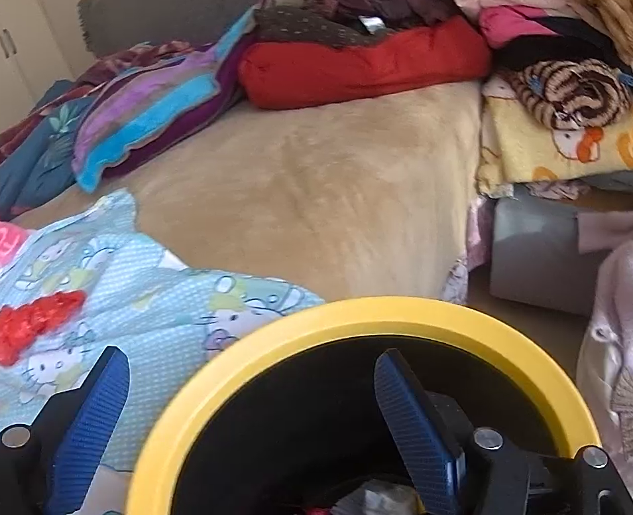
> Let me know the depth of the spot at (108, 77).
Looks like 1.224 m.
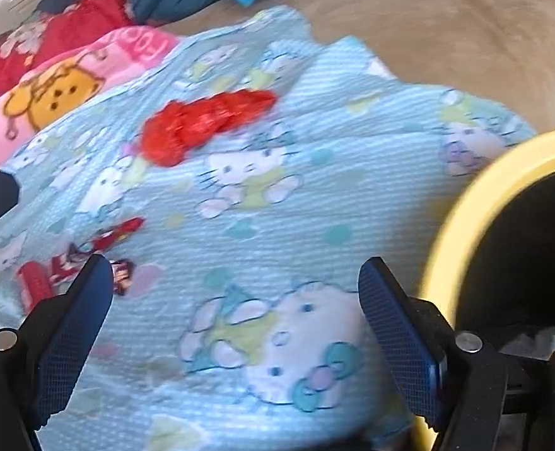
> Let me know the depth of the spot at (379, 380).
Looks like 0.227 m.
